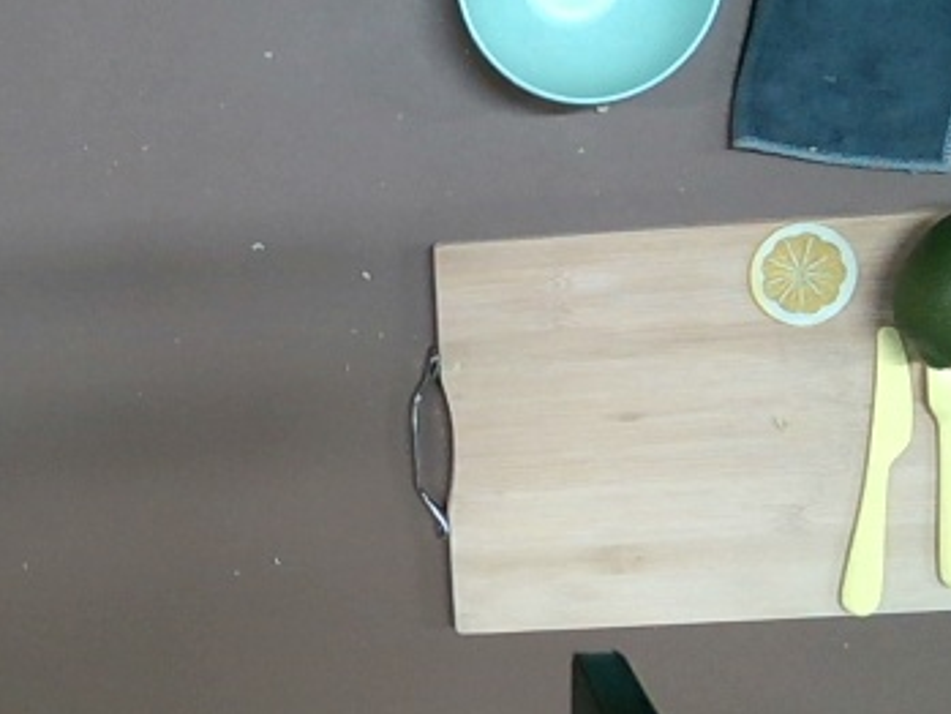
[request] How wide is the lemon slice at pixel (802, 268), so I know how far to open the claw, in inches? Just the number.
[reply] 2.3
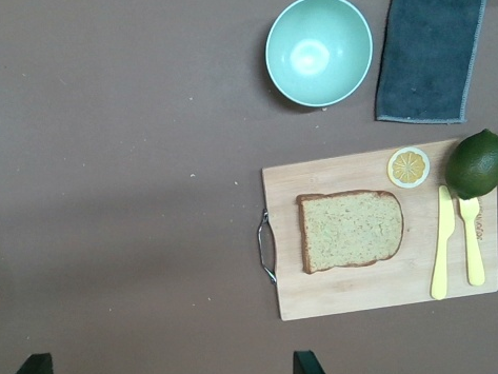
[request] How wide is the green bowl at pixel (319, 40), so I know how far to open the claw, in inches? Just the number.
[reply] 5.3
